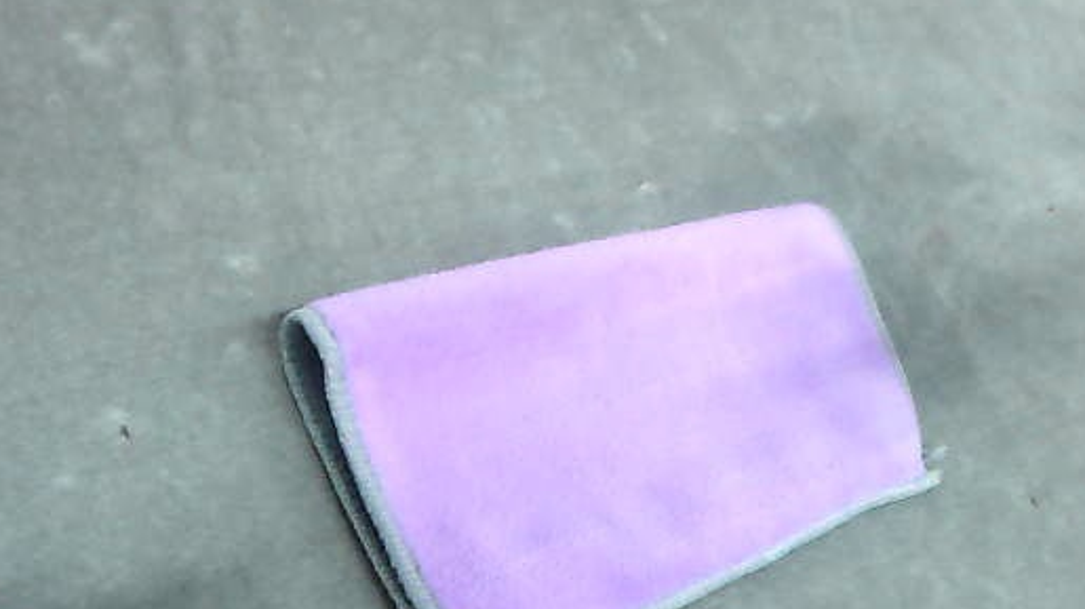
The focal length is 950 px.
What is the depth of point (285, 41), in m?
0.357
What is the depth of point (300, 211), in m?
0.327
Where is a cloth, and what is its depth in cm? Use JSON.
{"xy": [576, 435], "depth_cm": 31.2}
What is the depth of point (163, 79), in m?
0.330
